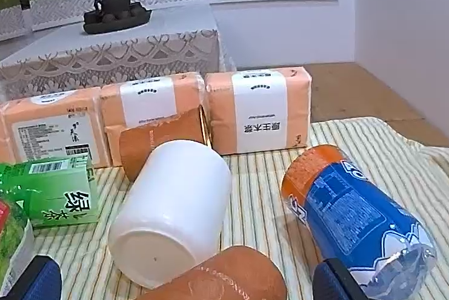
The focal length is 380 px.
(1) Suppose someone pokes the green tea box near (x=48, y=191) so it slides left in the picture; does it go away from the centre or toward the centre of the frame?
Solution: away from the centre
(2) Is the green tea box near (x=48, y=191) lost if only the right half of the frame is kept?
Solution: yes
